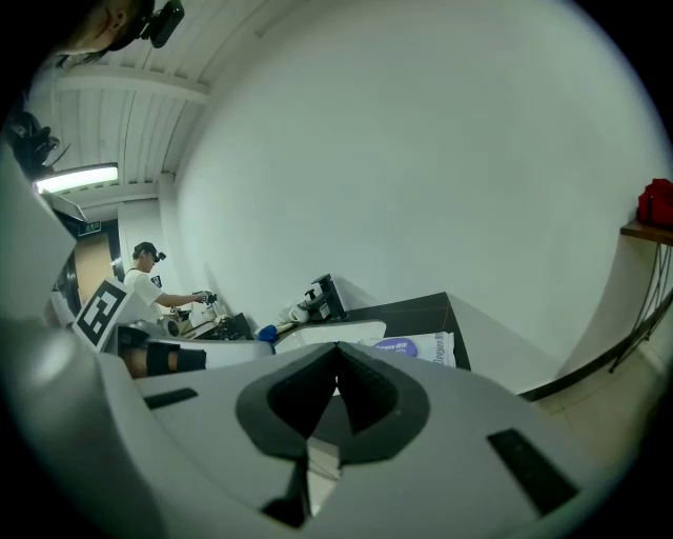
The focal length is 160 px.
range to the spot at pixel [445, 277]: 46 centimeters
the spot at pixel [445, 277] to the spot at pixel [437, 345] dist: 30 centimeters
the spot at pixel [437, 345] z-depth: 24 centimeters
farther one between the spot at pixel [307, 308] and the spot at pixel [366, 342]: the spot at pixel [307, 308]
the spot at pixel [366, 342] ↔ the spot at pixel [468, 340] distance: 43 centimeters
